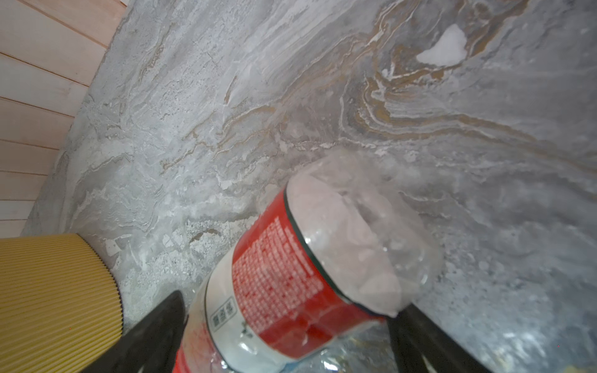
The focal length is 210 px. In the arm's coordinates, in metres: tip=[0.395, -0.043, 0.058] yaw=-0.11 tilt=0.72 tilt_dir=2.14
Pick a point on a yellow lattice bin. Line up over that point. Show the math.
Yellow lattice bin: pixel (61, 308)
Spot straight below the gripper: (287, 302)
Gap right in the image ≈ -0.246 m
Gap up in the image ≈ -0.056 m
Image right, in the arm's axes = (cos(yaw), sin(yaw)) = (cos(-0.11), sin(-0.11)) = (0.994, -0.110)
Image up, in the arm's axes = (-sin(yaw), cos(yaw)) = (0.110, 0.994)
Move = gap right × image right + gap up × image up = -0.246 × (0.994, -0.110) + (-0.056) × (0.110, 0.994) = (-0.251, -0.029) m
New position = tip + move = (0.395, -0.043) + (-0.251, -0.029) = (0.144, -0.072) m
Distance to move = √((-0.251)² + (-0.029)²) = 0.253 m
Lined up before moving (within 0.02 m)? 0.253 ≥ 0.02, so no
